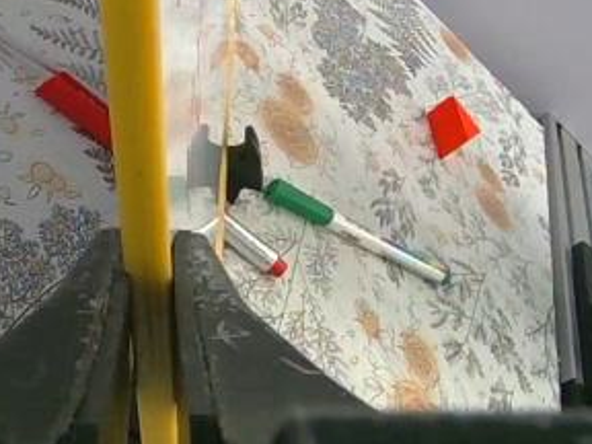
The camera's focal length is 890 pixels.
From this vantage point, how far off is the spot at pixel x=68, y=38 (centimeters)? 40.5
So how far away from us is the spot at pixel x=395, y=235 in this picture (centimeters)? 53.9
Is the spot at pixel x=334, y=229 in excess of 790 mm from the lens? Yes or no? No.
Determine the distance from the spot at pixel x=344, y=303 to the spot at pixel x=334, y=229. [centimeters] 4.5
